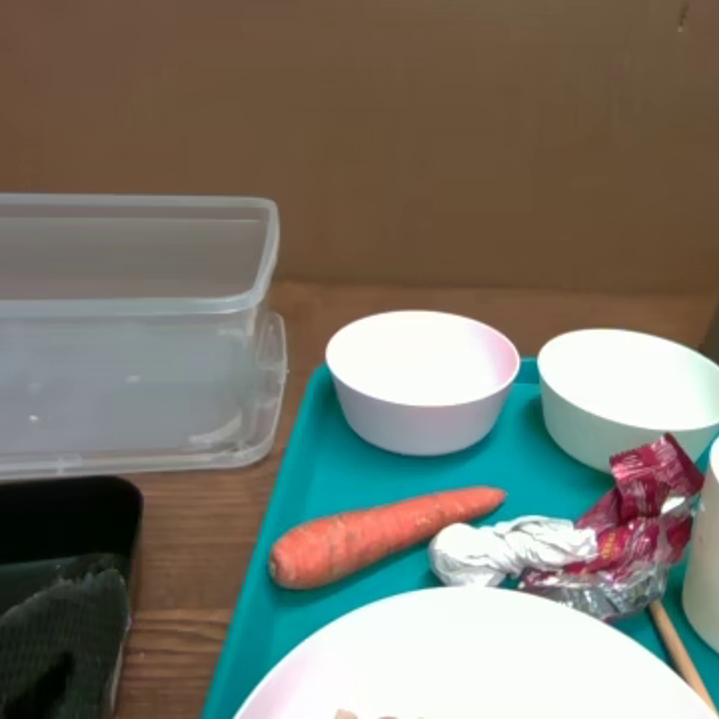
If the white wrapper at [480, 556] tows the carrot at [346, 540] behind it, which way is the pair heading in the image, right or left?
A: right
B: left
A
For someone standing opposite the camera and facing it, is the white wrapper at [480, 556] to their left or right of the carrot at [346, 540]?
A: left
B: right
A
